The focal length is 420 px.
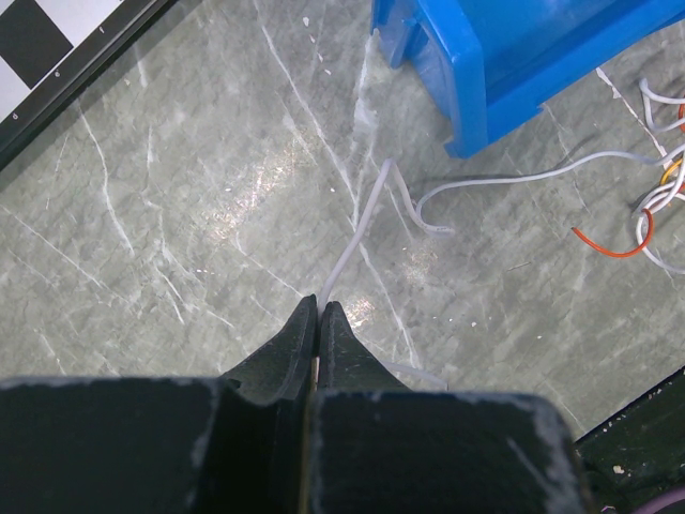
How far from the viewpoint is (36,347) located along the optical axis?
0.29 meters

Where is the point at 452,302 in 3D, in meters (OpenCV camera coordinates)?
(0.072, 0.028, 0.271)

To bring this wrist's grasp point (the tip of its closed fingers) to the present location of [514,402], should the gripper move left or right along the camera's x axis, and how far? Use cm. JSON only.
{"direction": "right", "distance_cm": 2.0}

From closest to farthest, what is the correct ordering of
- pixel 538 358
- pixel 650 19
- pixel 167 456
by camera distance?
pixel 167 456
pixel 650 19
pixel 538 358

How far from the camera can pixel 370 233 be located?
26.2 centimetres

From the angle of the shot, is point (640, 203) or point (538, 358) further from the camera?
point (538, 358)

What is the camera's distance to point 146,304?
0.28m

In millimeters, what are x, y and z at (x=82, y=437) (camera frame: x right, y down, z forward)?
(-19, 13, 31)

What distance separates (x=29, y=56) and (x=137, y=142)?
6.6cm

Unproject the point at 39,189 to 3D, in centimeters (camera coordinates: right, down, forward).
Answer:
(-19.3, -4.5, 26.4)

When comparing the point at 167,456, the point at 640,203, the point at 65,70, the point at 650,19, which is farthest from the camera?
the point at 640,203

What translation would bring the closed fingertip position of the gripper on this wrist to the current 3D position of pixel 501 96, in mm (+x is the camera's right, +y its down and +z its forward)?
(79, -92, 40)

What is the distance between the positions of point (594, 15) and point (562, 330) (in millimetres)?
185

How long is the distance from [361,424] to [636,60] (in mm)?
287

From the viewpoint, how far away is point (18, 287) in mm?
281

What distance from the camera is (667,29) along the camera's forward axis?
22.8 cm

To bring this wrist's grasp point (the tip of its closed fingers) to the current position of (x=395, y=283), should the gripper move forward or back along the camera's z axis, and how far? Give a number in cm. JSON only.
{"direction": "forward", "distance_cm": 12.0}

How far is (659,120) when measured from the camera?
0.785 ft

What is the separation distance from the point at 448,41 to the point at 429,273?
157 mm

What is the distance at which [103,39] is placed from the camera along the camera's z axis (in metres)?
0.22

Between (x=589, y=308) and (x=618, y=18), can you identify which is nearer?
(x=618, y=18)

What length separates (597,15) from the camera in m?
0.22

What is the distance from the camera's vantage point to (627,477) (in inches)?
11.58

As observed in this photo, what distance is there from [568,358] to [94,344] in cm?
32.4

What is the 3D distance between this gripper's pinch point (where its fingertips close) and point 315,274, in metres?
0.12

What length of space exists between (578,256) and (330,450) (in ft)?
0.90
